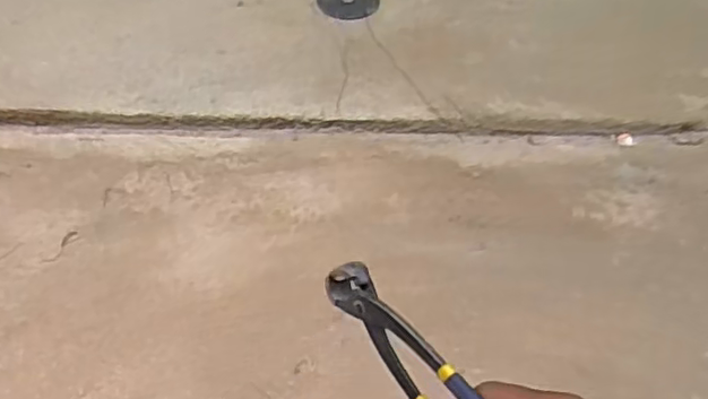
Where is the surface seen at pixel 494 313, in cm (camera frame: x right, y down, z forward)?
(14.5, 12.2, 75.6)

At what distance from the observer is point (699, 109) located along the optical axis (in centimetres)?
96.1

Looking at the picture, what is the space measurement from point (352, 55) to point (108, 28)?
0.36 m

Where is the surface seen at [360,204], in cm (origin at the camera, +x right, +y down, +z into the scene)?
(0.4, 0.6, 83.1)

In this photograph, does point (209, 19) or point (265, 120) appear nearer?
point (265, 120)

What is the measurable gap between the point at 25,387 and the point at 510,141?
65.1cm

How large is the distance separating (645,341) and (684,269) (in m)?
0.12

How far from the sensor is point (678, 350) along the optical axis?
731 millimetres

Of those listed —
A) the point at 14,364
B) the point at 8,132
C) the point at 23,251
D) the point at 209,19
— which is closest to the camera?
the point at 14,364

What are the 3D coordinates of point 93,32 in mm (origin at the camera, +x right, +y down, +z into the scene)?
(-385, -246, 998)

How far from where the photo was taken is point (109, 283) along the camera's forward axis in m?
0.73

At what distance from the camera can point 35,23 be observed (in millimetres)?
1003

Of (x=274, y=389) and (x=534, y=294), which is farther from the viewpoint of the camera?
(x=534, y=294)

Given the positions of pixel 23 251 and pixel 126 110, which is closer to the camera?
pixel 23 251

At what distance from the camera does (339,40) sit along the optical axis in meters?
1.00

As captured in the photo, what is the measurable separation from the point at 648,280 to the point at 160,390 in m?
0.53

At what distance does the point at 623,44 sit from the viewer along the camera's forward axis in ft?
3.45

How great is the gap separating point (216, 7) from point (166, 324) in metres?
0.54

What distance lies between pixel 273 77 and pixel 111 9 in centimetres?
29.4

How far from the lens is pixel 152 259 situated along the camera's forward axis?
29.49 inches

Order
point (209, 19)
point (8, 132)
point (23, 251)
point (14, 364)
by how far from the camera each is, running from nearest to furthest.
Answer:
1. point (14, 364)
2. point (23, 251)
3. point (8, 132)
4. point (209, 19)

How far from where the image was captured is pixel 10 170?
825mm

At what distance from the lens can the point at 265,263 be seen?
0.76m
